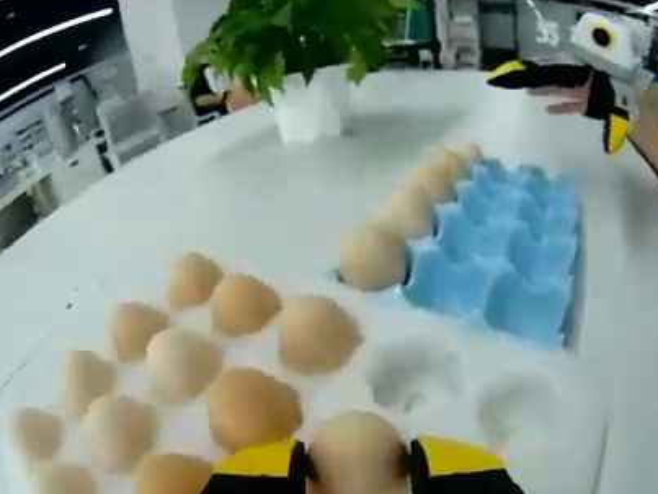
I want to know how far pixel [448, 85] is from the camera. Pixel [448, 85] sits about 100.1 cm away.
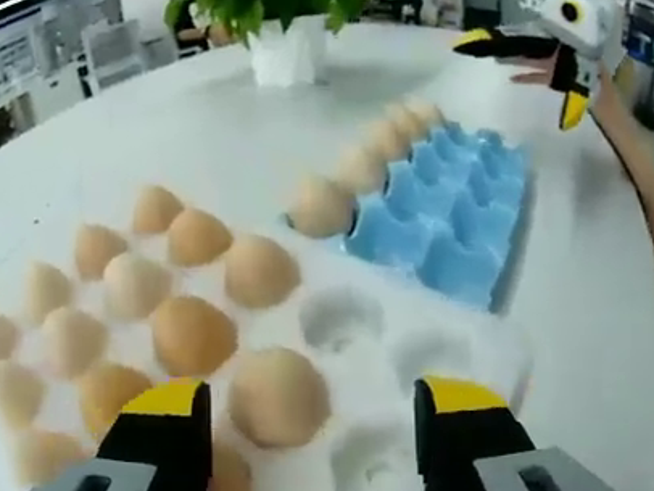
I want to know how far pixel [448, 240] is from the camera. Pixel [448, 240] sits about 20.1 cm away.
